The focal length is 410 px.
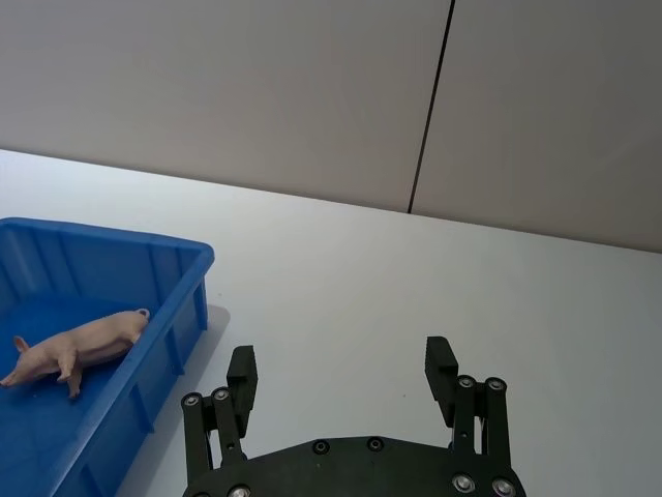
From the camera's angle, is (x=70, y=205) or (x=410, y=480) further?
(x=70, y=205)

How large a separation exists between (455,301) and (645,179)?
274 mm

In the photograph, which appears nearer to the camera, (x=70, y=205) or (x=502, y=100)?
(x=502, y=100)

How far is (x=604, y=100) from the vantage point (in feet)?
1.370

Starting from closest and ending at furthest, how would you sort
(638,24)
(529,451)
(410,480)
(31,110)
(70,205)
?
1. (410,480)
2. (529,451)
3. (638,24)
4. (70,205)
5. (31,110)

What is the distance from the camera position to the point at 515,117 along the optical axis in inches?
17.52

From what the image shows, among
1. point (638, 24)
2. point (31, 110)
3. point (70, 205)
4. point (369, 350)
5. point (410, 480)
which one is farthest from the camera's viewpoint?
point (31, 110)

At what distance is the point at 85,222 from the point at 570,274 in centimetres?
53.2

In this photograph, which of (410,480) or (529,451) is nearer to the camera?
(410,480)

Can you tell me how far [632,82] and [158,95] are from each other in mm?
527

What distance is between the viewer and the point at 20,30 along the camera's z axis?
490 millimetres

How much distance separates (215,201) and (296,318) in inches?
9.00

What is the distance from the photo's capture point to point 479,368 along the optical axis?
0.321 metres

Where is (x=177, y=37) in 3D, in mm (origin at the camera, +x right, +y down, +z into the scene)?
(-176, -244, 467)

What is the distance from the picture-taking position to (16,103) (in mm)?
546

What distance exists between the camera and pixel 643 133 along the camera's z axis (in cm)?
42.5

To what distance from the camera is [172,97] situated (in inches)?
19.92

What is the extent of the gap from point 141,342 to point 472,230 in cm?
39.2

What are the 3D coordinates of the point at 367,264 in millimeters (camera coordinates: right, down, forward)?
(39, 16, 425)

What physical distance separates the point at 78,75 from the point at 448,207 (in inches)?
19.61

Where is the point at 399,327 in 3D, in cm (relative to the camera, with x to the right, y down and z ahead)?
(6.0, 6.8, 35.2)

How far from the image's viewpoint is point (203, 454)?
127 mm

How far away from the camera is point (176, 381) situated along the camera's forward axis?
0.289 metres
